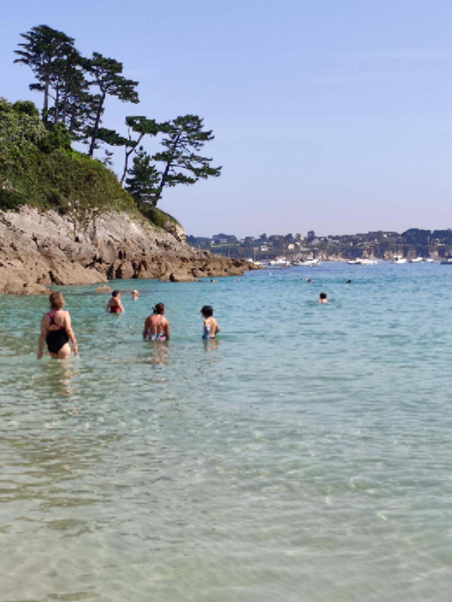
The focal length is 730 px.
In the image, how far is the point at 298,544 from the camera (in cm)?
573

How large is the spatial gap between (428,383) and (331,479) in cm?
664

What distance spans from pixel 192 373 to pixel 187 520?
862 cm

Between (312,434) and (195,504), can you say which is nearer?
(195,504)

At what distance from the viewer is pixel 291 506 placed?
6646 mm

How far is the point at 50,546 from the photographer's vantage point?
562 centimetres

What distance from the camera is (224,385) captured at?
13.5 meters

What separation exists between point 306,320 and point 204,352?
11004mm

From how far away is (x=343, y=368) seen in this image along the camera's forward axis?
15491mm

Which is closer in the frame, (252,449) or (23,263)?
(252,449)

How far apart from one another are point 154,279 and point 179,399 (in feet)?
188

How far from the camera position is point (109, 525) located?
611 centimetres

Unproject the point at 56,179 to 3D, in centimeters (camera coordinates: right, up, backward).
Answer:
(-1710, 1229, -7254)

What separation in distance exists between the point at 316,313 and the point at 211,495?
1033 inches

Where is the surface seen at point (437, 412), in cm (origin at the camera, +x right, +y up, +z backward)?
(312, -165, -1088)

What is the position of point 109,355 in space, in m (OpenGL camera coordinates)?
(-2.78, -1.30, -17.45)

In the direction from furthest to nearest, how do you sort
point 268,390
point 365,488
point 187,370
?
1. point 187,370
2. point 268,390
3. point 365,488

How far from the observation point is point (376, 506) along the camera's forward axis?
6.65 meters

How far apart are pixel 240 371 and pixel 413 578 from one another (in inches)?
396

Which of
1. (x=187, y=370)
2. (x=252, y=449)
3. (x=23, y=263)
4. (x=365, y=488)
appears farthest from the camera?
(x=23, y=263)

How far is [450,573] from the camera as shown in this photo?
524cm

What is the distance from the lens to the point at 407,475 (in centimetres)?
763

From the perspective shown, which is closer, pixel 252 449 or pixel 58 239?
pixel 252 449
